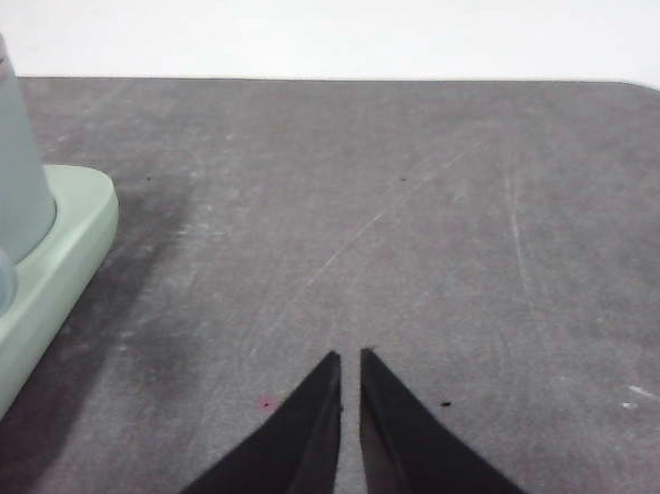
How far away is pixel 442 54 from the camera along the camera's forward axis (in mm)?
661

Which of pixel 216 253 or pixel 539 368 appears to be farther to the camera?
pixel 216 253

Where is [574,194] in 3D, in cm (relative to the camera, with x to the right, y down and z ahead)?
(21.0, -4.5, 42.5)

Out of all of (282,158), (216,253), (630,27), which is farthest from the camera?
(630,27)

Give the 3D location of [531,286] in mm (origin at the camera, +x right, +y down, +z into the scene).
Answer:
(133, 26, 326)

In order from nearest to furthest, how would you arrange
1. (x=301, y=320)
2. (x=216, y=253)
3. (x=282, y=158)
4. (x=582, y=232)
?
(x=301, y=320), (x=216, y=253), (x=582, y=232), (x=282, y=158)

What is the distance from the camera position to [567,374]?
0.265 meters

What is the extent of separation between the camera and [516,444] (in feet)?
0.761

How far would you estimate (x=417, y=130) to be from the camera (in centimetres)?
54.2

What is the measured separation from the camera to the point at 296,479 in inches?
2.81

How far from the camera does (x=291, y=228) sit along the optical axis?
1.248ft

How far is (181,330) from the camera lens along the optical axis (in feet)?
0.960

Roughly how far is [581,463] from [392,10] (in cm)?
57.2

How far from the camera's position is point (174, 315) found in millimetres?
303

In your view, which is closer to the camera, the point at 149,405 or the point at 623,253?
the point at 149,405

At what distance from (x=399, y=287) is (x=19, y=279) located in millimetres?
210

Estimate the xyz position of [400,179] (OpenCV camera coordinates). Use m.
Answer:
(0.064, -0.060, 0.447)

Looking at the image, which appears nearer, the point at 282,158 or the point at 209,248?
the point at 209,248

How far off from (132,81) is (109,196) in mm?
413

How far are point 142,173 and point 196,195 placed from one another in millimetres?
68

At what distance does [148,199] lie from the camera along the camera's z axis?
41.3 cm

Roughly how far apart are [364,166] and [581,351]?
0.257 meters

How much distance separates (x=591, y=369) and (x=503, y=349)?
0.154 feet
